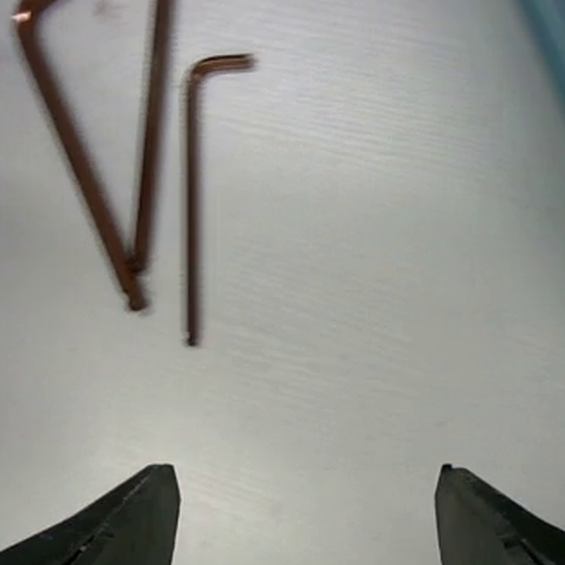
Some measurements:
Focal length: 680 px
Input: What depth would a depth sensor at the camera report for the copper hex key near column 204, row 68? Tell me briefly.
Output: It's 33.7 cm away.
